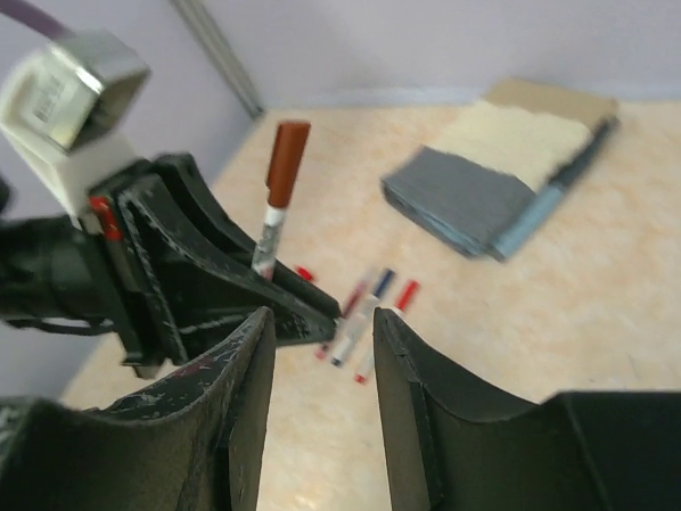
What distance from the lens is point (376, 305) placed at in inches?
22.22

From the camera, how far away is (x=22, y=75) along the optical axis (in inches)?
6.29

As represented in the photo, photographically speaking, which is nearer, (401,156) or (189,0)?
(401,156)

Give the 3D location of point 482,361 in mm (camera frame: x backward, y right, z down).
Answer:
(-473, 151, 113)

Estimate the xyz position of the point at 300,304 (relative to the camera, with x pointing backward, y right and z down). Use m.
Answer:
(-0.226, -0.020, 0.025)

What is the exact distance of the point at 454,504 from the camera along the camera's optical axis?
0.202 ft

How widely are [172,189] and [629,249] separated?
0.473m

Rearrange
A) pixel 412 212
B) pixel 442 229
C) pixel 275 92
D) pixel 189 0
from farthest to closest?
pixel 275 92, pixel 189 0, pixel 412 212, pixel 442 229

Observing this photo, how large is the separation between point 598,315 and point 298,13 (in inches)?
25.95

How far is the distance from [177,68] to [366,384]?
70.1 cm

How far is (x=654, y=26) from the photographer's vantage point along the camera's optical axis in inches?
21.18

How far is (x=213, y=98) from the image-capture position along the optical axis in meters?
0.930

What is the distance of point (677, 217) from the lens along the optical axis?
0.480m

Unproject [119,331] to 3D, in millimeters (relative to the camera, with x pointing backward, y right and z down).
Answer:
(-213, -107, 37)

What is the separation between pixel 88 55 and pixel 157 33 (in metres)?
0.762

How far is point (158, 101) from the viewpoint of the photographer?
83.3 cm

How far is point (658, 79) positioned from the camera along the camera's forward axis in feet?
1.904

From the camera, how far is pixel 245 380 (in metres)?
0.099

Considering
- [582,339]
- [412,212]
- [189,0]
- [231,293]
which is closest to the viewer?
[231,293]

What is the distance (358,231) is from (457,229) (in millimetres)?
156

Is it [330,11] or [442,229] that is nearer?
[442,229]

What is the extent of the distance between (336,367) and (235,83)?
684 millimetres
